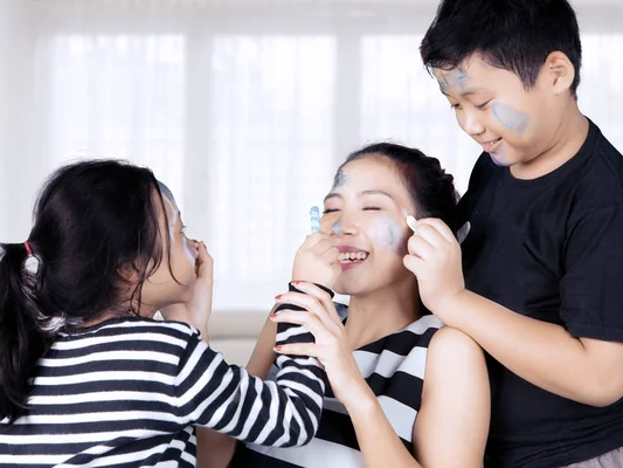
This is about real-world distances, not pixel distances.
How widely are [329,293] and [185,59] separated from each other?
5.01m

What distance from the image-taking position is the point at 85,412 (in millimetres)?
1168

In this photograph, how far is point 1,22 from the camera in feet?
19.0

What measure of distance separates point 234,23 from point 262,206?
1.26 m

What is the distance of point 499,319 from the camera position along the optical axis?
1.21m

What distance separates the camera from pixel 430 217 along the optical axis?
4.83ft

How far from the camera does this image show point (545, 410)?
133 centimetres

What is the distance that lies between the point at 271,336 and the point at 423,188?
1.17 feet

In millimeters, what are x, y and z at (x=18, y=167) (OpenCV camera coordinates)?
(-2032, -457, 6095)

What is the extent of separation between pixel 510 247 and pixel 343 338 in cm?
33

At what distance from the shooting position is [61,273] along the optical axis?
4.07 feet

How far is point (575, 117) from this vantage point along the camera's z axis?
4.46ft

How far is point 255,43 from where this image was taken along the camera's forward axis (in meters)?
6.03

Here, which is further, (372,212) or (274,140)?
(274,140)

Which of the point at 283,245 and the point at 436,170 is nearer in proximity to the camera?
the point at 436,170

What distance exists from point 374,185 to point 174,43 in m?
4.88

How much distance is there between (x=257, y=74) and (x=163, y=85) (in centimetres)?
66

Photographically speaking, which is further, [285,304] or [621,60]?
[621,60]

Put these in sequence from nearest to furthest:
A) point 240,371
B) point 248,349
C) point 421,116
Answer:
point 240,371
point 248,349
point 421,116

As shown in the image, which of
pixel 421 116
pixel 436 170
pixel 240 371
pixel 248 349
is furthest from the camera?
pixel 421 116

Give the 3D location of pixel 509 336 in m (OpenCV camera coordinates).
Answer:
(0.27, 0.14, 1.21)

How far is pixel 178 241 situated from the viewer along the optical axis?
4.30 ft

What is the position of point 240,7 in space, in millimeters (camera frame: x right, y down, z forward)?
(-488, -1550, 6022)
